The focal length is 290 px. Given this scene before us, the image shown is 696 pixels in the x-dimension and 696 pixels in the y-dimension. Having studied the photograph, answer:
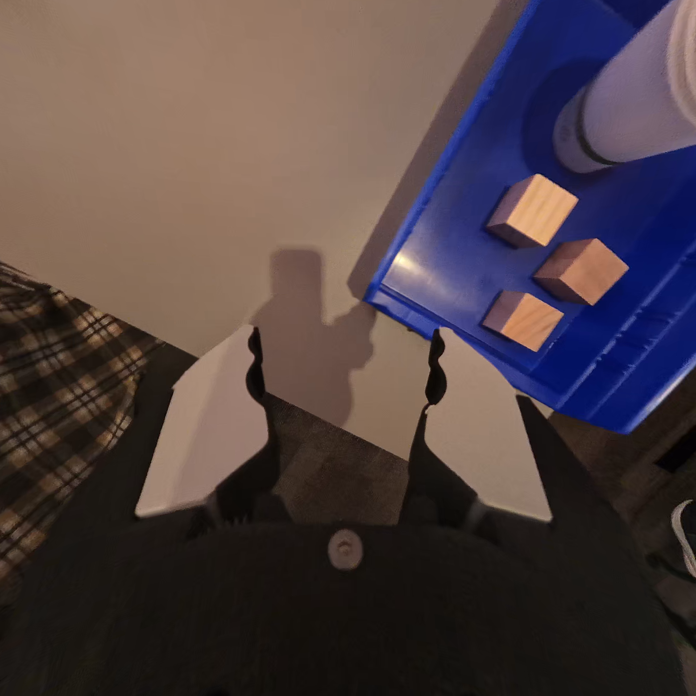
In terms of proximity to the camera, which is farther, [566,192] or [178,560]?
[566,192]

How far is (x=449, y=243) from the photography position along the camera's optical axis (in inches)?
10.65

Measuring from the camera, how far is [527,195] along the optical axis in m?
0.223

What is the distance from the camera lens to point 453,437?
0.244ft

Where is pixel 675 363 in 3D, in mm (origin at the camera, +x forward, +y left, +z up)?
(200, -225, -10)

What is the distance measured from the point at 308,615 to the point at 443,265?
0.279 metres

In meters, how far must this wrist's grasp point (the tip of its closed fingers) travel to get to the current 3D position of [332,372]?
0.170

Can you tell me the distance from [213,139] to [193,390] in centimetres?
26.3

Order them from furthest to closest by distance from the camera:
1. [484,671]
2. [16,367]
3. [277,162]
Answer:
[16,367] > [277,162] > [484,671]

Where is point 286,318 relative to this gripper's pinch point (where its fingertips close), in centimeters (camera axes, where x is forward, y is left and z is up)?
(15.0, 6.2, 2.1)

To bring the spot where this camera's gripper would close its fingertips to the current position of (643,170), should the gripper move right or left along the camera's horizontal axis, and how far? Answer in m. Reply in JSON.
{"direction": "right", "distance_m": 0.254}

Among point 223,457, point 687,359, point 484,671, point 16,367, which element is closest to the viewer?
point 484,671

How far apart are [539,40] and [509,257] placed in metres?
0.162

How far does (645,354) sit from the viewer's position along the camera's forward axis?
0.218m

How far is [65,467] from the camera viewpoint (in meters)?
0.315

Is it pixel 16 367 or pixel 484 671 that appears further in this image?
pixel 16 367

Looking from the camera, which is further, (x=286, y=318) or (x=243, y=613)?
(x=286, y=318)

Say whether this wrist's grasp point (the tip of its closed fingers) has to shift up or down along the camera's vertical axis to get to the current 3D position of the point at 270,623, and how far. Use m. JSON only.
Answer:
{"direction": "down", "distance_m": 0.048}

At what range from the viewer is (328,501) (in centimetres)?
125.5

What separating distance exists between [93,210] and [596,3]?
447 millimetres

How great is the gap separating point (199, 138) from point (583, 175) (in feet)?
1.095

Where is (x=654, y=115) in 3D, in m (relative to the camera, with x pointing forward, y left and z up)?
(0.163, -0.171, 0.130)

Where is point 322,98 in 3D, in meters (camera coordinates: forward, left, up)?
(0.244, 0.021, 0.208)

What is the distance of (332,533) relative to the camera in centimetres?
5.1

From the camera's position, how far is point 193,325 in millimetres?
297

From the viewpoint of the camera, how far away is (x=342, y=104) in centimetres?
24.5

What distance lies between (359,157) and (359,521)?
1.382m
